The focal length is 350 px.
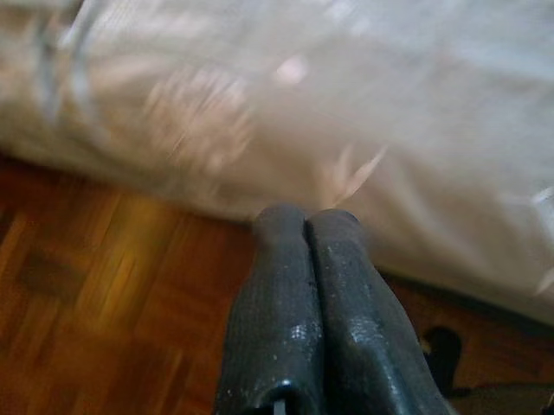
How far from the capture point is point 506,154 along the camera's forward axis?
0.268 m

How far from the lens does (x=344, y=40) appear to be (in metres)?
0.281

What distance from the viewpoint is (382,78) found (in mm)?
277

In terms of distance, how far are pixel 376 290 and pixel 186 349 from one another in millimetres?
713

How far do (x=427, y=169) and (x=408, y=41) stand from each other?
0.348 ft

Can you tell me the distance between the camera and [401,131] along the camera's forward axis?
0.889 ft

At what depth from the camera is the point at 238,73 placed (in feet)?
0.913

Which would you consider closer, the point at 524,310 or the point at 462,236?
the point at 462,236

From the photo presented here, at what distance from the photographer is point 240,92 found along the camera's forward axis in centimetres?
27.6

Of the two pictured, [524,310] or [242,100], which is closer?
[242,100]

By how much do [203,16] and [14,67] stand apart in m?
0.157

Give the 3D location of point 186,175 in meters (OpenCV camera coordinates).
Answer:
(-0.074, -0.027, 0.286)

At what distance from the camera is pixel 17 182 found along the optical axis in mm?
845

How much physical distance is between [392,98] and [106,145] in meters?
0.233

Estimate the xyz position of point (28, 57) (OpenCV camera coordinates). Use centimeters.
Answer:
(-19.9, -12.1, 27.9)

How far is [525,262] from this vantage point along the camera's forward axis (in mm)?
270

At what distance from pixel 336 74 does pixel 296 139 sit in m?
0.062

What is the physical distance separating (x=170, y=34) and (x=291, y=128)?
126 mm

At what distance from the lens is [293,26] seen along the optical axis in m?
0.283

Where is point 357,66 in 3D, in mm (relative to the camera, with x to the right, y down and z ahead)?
(64, -114, 278)

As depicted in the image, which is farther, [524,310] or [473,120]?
[524,310]
